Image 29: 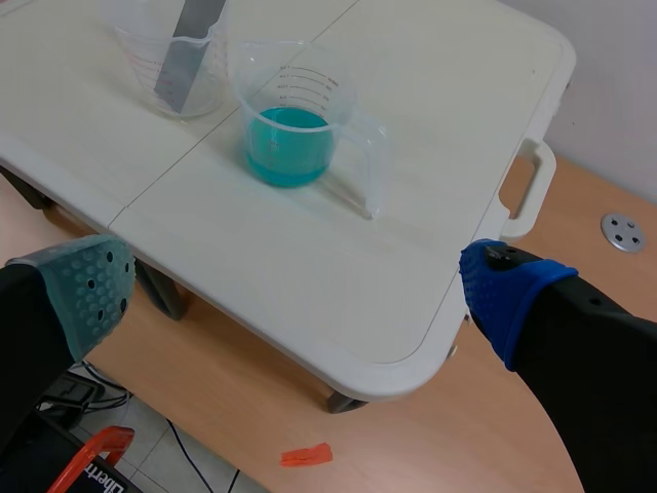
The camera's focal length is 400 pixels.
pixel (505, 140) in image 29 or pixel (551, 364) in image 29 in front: Pixel (551, 364) in image 29
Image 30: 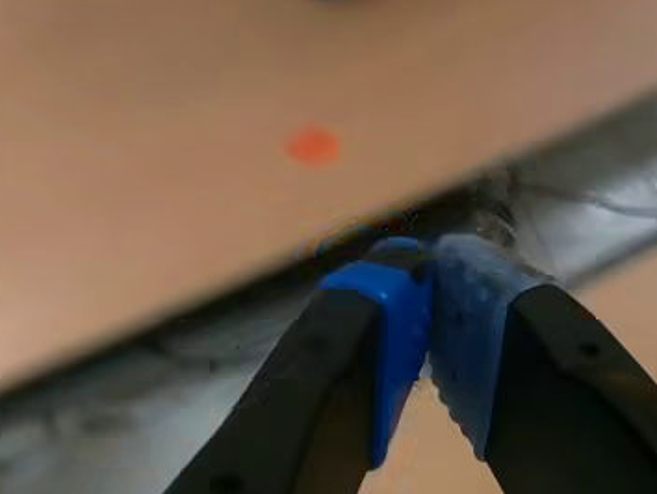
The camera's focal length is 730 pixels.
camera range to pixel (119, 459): 69.7 cm
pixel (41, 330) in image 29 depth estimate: 8.0 cm
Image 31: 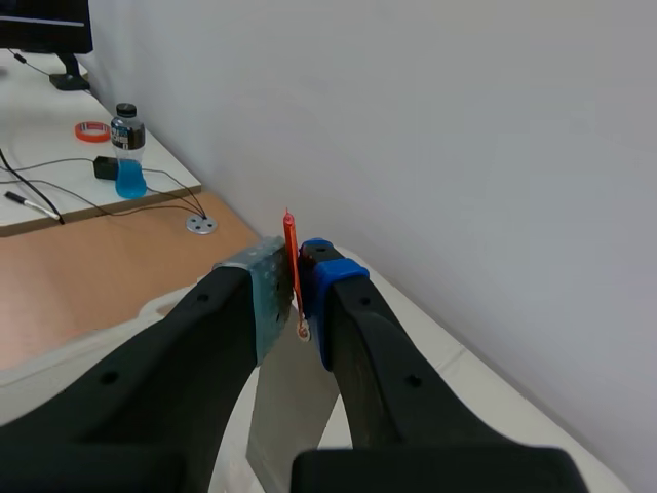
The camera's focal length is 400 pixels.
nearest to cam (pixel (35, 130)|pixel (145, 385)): Pixel (145, 385)
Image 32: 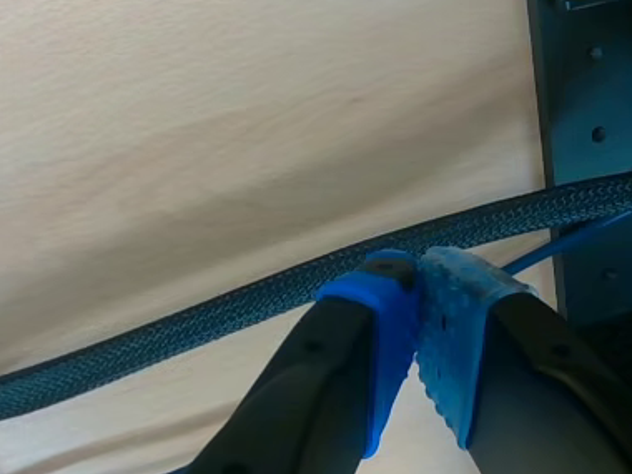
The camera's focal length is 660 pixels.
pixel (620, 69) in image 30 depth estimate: 37.8 cm
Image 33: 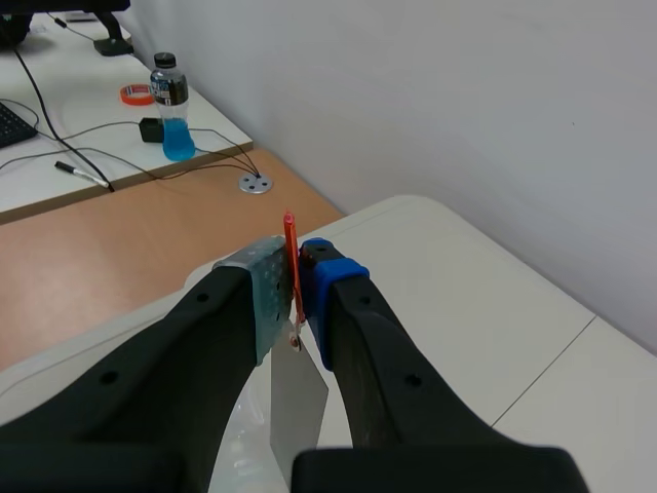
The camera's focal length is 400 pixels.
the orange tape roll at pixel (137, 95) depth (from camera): 108.2 cm
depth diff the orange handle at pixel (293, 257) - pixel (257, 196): -74.4 cm
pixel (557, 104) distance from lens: 45.6 cm
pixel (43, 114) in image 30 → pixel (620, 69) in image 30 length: 31.9 cm
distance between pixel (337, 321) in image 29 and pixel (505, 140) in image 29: 28.4 cm
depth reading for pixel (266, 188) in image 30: 40.0 cm
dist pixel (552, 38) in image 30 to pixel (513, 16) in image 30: 2.4 cm
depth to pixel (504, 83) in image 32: 23.8 cm
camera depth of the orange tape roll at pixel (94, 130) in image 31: 115.1 cm
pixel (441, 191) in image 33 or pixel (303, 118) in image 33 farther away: Pixel (303, 118) in image 33
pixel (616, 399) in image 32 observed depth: 7.6 cm
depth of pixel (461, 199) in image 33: 61.7 cm
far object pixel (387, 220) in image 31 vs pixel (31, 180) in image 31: Pixel (31, 180) in image 31
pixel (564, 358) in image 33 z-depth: 40.6 cm
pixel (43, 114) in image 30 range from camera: 42.0 cm
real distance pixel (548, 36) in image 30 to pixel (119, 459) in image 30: 54.3 cm
